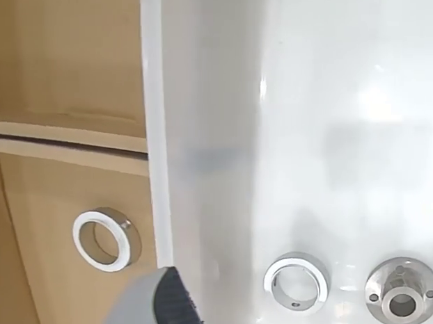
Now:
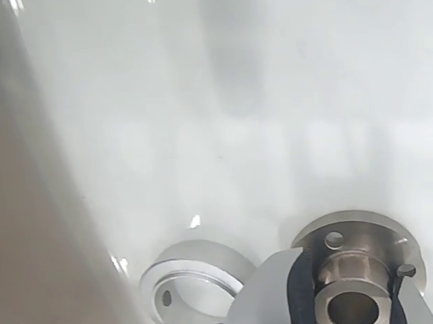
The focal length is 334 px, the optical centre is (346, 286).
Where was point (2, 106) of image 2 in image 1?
[241, 174]
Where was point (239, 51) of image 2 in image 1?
[350, 173]
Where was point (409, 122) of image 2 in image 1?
[417, 212]
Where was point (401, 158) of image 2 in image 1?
[411, 227]
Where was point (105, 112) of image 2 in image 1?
[283, 186]
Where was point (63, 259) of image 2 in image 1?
[236, 248]
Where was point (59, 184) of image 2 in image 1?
[246, 212]
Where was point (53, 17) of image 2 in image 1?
[276, 145]
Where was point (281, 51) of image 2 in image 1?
[368, 176]
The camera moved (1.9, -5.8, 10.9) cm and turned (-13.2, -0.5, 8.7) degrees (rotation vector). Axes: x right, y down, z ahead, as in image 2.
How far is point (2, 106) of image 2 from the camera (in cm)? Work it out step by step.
Same point in image 1: (241, 174)
Lens distortion: too large to triangulate
Depth ~ 8.8 cm
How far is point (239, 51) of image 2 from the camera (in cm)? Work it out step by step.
Same point in image 1: (350, 173)
Lens distortion: too large to triangulate
Depth ~ 8.9 cm
